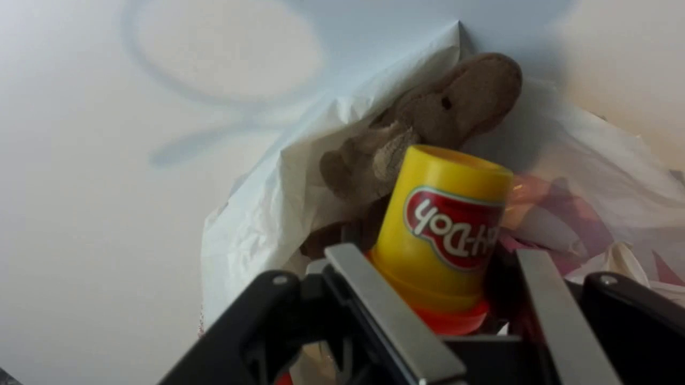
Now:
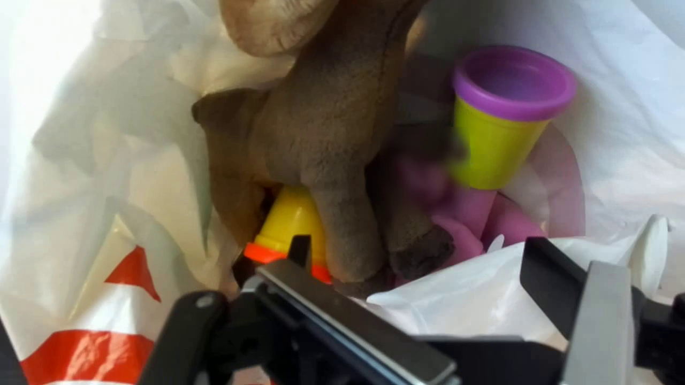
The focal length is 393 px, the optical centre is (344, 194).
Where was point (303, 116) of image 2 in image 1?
hidden
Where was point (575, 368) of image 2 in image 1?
on the gripper
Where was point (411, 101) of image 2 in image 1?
hidden
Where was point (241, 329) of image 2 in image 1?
on the gripper
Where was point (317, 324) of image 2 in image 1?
on the gripper
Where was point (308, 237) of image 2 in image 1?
on the gripper
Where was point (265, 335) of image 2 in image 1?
on the gripper
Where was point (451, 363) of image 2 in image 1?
on the gripper
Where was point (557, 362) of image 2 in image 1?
on the gripper
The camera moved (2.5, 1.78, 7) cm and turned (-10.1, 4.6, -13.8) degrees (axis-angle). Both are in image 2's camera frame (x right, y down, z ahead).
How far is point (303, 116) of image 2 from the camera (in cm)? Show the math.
Same point in image 1: hidden, so can't triangulate
Depth by eye ~ 15.8 cm
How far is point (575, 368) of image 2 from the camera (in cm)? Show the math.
Same point in image 1: it moves with the camera, so can't triangulate
Depth by eye ~ 7.3 cm
